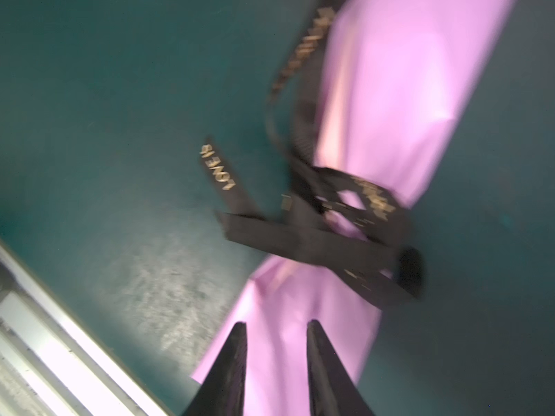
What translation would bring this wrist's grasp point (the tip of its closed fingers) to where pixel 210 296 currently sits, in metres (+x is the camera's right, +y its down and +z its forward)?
(-0.063, 0.033, 0.133)

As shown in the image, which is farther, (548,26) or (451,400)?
(548,26)

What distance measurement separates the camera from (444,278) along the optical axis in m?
0.240

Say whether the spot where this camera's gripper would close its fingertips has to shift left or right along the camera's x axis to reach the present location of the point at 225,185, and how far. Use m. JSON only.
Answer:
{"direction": "left", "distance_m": 0.053}

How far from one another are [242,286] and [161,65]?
25.5 cm

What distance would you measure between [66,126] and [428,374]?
443 mm

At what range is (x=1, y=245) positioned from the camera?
0.230m

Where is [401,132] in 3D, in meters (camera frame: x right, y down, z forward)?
(0.107, -0.061, 0.203)

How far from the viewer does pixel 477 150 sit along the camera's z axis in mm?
264

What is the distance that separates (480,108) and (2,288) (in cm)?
53.4

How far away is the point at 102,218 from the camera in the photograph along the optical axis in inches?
9.36

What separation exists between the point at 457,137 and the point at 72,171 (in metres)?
0.425

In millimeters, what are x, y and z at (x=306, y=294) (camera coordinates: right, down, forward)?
(24, 66, 194)

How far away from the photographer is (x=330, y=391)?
68 millimetres

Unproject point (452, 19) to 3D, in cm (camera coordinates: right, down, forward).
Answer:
(14.9, -15.1, 19.7)

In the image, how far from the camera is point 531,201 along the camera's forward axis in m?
0.256

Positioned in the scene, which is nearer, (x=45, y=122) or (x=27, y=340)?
(x=27, y=340)

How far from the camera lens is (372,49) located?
20.4 cm

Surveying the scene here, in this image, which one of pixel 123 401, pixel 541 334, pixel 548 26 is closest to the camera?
pixel 123 401

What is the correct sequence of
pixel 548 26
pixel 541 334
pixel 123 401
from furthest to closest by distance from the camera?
pixel 548 26 > pixel 541 334 > pixel 123 401

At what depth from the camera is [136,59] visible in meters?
0.270

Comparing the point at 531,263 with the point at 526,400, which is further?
the point at 531,263

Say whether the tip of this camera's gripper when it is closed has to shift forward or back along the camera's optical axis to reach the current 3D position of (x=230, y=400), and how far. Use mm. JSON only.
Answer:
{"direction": "back", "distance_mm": 21}

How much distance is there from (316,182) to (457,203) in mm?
164

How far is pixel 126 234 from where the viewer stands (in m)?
0.236

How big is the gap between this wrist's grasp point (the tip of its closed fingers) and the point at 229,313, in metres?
0.145

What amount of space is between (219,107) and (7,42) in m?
0.268
